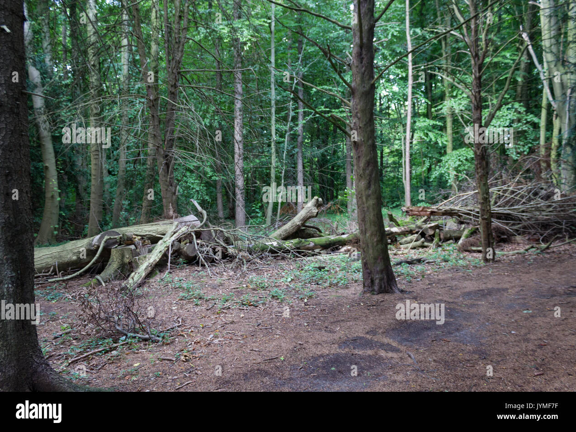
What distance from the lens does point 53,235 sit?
40.3 feet

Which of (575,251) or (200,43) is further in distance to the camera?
(200,43)

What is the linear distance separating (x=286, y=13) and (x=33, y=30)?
41.3 feet

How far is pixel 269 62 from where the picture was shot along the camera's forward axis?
28.8ft

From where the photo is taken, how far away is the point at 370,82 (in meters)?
5.88

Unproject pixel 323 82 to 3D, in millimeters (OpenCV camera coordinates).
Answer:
(2358, -8823, 22712)

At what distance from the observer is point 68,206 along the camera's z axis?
15553 mm

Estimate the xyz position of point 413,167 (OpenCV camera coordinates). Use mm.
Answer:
(9563, -3675, 26282)

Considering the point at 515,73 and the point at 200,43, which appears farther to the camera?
the point at 515,73

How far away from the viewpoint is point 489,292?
5879mm

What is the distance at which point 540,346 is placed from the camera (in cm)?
365

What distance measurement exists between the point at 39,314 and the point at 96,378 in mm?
2941

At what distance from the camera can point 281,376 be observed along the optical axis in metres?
3.43

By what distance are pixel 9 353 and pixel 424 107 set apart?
28.8 meters

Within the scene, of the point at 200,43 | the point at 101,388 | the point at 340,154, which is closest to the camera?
the point at 101,388

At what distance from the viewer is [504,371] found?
3196 mm

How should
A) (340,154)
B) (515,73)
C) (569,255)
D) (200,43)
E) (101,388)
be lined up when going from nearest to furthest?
(101,388), (569,255), (200,43), (515,73), (340,154)

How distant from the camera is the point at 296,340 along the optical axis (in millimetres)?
4395

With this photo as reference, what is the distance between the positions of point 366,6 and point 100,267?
8268 millimetres

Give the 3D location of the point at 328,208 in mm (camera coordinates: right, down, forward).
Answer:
(2189, -405, 18711)

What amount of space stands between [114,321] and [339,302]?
11.5ft

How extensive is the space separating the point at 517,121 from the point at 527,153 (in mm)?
2052

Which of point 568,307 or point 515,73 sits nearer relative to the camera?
point 568,307
